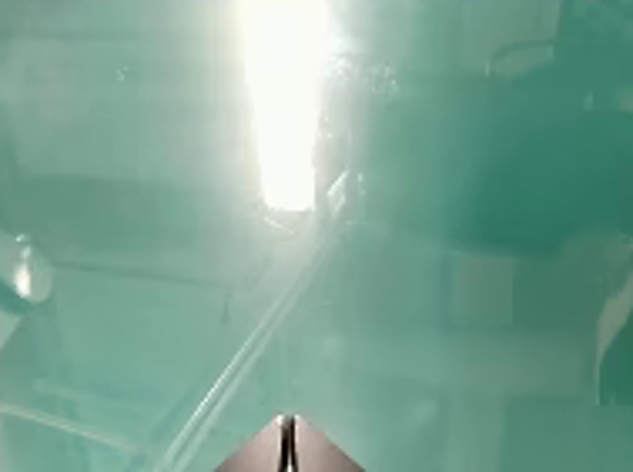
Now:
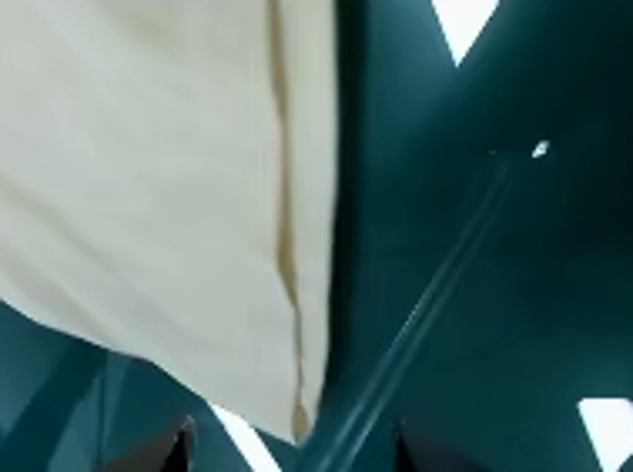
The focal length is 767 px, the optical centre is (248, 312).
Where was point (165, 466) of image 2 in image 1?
on the gripper
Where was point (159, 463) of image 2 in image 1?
on the gripper
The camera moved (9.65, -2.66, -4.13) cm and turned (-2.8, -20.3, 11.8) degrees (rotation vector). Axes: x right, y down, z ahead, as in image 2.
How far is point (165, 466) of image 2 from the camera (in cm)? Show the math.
In image 1: it moves with the camera, so can't triangulate
Estimated depth: about 14.2 cm
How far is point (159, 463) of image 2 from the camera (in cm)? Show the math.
In image 1: it moves with the camera, so can't triangulate
Estimated depth: about 14.0 cm
